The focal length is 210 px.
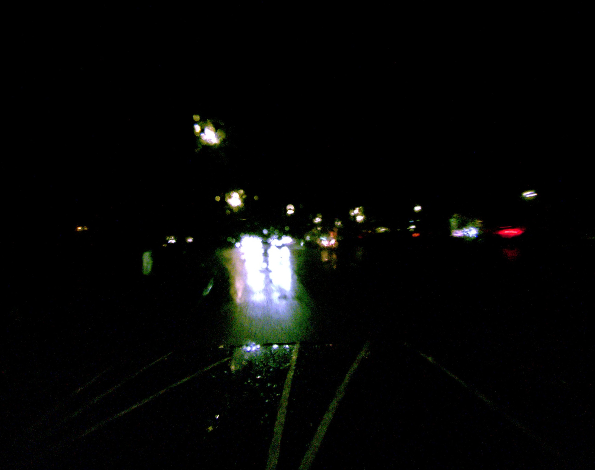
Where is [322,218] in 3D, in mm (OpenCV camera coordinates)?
(4829, -3741, 41627)

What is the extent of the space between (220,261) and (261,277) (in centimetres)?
852

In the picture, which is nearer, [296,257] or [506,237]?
[296,257]

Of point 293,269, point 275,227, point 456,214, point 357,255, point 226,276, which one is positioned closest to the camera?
point 456,214

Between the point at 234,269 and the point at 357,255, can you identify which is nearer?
the point at 234,269

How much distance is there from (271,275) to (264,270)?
127 cm

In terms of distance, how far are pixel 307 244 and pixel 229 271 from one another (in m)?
12.4

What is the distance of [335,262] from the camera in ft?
39.5

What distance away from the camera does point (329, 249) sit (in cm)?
2069

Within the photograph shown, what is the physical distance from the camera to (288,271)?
382 inches

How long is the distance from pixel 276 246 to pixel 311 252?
14.4 metres

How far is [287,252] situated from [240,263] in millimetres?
6400

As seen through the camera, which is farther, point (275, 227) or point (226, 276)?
point (275, 227)

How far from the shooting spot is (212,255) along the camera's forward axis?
22.2m

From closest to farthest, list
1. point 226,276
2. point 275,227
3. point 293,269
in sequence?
point 226,276 < point 293,269 < point 275,227

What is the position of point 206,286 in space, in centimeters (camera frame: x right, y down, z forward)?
(-320, 169, 725)

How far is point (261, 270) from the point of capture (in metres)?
10.6

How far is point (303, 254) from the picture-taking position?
17.4 metres

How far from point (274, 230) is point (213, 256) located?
47622 mm

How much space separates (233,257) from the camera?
713 inches

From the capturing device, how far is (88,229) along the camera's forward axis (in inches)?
2206

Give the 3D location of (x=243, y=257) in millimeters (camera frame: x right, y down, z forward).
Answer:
(-4838, 1733, 18191)

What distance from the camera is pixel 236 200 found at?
1804 inches
